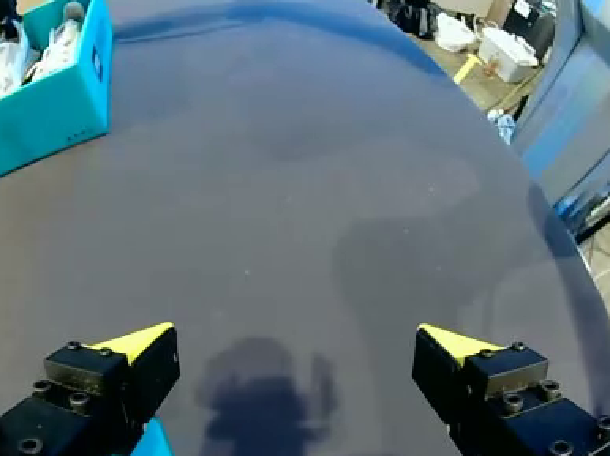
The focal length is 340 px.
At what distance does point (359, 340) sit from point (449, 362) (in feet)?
0.89

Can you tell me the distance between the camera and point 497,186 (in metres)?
0.46

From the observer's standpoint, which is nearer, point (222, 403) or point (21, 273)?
point (222, 403)

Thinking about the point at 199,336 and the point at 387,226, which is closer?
the point at 199,336

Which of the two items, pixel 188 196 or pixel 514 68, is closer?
pixel 188 196

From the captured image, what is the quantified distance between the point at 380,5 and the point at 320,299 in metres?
2.56

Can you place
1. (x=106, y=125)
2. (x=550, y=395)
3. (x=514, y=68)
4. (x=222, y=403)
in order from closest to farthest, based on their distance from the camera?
1. (x=550, y=395)
2. (x=222, y=403)
3. (x=106, y=125)
4. (x=514, y=68)

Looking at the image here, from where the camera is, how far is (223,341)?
0.33m

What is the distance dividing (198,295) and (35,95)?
0.35 meters

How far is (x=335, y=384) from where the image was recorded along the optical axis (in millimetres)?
319

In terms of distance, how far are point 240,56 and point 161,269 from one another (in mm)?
416

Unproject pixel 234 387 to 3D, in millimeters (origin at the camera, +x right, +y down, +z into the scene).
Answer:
(-70, 163, 307)

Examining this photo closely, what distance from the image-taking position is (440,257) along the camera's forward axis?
1.301 feet

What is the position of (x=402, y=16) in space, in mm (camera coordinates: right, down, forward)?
(726, -1535, 2018)

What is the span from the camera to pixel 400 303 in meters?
0.36

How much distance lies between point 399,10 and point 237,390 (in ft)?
8.39

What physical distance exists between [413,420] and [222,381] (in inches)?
8.11

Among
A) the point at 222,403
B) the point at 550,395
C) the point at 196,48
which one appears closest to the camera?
the point at 550,395

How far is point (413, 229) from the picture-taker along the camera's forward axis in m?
0.41

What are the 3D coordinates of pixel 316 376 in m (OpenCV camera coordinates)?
(0.013, 0.154, 0.321)

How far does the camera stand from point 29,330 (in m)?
0.29

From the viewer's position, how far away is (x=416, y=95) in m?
0.54

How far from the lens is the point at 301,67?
54.6 centimetres
